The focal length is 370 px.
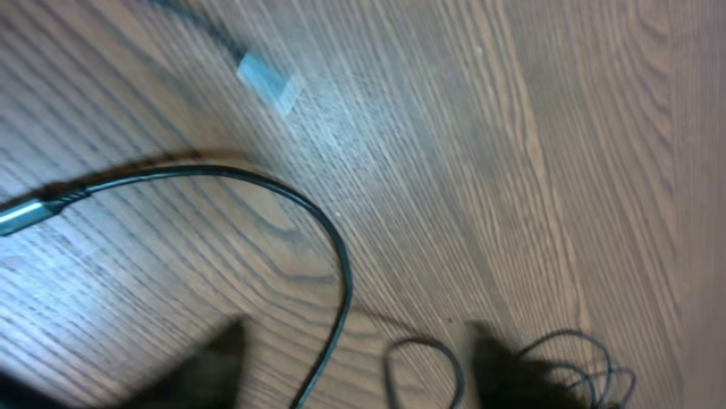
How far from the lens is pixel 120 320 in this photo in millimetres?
179

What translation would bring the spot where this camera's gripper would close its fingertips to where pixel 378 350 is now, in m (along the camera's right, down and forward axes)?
(0.011, 0.066, 0.158)

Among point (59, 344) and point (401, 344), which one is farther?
point (401, 344)

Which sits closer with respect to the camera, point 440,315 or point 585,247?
point 440,315

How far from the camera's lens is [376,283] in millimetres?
232

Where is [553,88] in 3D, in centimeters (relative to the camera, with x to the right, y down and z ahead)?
(12.0, -7.5, 23.3)

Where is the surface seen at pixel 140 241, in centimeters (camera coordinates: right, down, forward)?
(-10.4, 1.7, 17.0)

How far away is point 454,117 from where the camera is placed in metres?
0.21

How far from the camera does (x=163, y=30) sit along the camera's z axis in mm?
146

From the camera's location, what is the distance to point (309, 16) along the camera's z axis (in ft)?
0.54

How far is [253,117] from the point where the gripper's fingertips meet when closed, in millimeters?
117

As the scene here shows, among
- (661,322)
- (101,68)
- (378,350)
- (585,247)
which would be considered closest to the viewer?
(101,68)

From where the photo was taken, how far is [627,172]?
29.2cm

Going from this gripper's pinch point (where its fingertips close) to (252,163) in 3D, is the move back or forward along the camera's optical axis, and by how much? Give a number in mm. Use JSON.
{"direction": "forward", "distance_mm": 82}

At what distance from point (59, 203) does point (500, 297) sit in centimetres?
27.7

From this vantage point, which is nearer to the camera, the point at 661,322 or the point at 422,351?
the point at 422,351

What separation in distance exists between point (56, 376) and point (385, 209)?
0.605ft

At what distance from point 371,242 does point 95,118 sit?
0.15 meters

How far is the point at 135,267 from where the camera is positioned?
0.17 m

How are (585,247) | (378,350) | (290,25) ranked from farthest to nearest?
1. (585,247)
2. (378,350)
3. (290,25)

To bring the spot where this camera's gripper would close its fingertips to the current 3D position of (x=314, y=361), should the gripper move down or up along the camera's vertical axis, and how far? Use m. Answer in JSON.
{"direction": "down", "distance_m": 0.066}

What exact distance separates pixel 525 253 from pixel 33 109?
0.965 ft

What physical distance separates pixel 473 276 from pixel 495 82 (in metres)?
0.13

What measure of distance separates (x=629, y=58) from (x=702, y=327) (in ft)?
1.34

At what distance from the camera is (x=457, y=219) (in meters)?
0.24

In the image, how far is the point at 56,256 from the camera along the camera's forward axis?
0.521 feet

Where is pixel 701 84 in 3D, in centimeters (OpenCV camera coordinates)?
(26.8, -9.6, 29.0)
